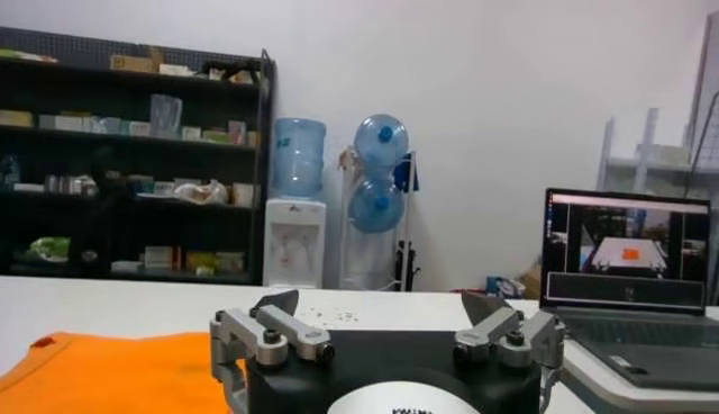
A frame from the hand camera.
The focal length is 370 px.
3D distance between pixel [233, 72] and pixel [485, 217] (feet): 5.6
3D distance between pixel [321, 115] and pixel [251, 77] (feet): 1.5
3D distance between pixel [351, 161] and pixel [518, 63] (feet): 4.1
